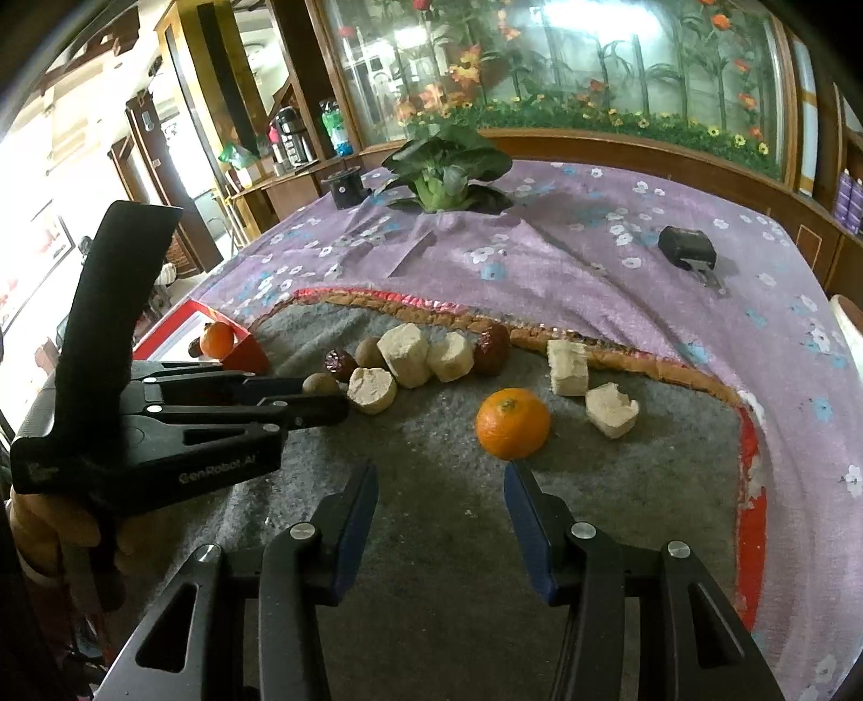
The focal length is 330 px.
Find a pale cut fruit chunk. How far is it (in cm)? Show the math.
Pixel: (372, 387)
Edges: (371, 414), (372, 368)
Span in the image = sqrt((372 - 371)^2 + (414 - 368)^2) = 46 px
Real span ≈ 2.6 cm
Depth = focal length * real span / span in the image = 330 * 2.6 / 46 = 18.7 cm
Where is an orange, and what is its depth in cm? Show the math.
Pixel: (513, 422)
Edges: (480, 444), (542, 403)
Span in the image = sqrt((542 - 480)^2 + (444 - 403)^2) = 74 px
Real span ≈ 3.2 cm
Depth = focal length * real span / span in the image = 330 * 3.2 / 74 = 14.3 cm
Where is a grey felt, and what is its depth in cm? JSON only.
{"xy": [442, 614], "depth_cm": 11.1}
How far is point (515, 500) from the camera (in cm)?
10.1
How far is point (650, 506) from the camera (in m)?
0.116
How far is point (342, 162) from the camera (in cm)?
122.9
